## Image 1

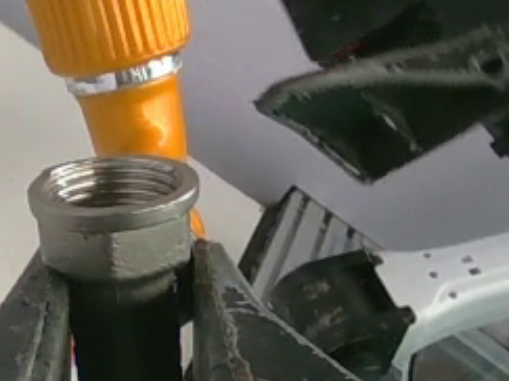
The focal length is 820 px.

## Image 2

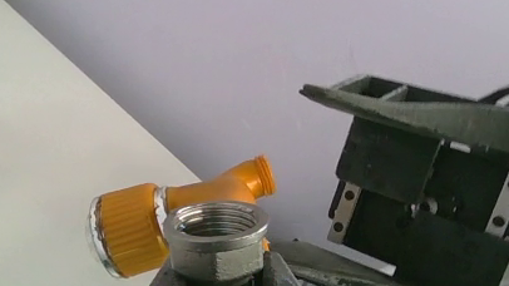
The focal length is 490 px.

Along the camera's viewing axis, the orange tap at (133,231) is 20.2 cm out.
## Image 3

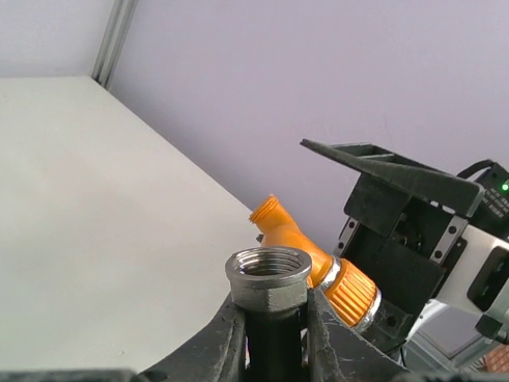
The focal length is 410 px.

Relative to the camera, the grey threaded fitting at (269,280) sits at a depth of 11.4 cm.
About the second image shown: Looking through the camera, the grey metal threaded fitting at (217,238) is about 11.6 cm away.
